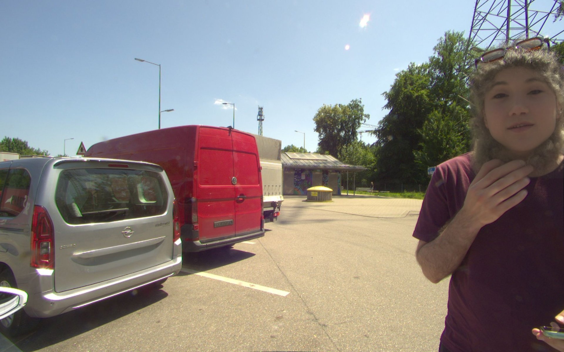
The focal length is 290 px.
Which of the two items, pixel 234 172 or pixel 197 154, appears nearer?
pixel 197 154

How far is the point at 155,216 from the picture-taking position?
3.63 meters

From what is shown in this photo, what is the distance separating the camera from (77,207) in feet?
10.3

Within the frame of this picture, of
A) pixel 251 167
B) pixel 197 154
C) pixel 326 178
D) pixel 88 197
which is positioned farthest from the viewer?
pixel 326 178

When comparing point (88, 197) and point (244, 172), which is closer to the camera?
point (88, 197)

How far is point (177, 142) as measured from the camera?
205 inches

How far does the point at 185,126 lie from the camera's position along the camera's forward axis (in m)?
5.14

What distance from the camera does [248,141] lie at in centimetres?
596

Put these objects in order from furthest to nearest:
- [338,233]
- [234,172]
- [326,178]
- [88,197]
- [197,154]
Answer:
[326,178] > [338,233] > [234,172] > [197,154] > [88,197]

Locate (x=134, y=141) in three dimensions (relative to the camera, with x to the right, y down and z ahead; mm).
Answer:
(-3125, -815, 6099)

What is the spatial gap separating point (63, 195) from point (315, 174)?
2771cm

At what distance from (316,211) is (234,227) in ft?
35.4

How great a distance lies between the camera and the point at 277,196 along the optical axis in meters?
9.34

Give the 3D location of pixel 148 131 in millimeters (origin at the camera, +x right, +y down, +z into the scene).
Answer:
(-2715, -974, 5838)

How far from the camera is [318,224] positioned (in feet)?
35.7

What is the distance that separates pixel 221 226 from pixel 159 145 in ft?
6.30

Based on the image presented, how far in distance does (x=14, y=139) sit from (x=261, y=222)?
88082mm

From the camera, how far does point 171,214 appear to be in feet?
12.8

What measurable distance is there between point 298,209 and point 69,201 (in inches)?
561

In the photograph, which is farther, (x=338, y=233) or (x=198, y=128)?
(x=338, y=233)

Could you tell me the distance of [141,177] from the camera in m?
3.58

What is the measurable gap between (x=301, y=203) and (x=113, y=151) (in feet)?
48.0

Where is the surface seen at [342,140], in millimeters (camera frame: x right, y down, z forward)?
(13240, -8658, 62962)
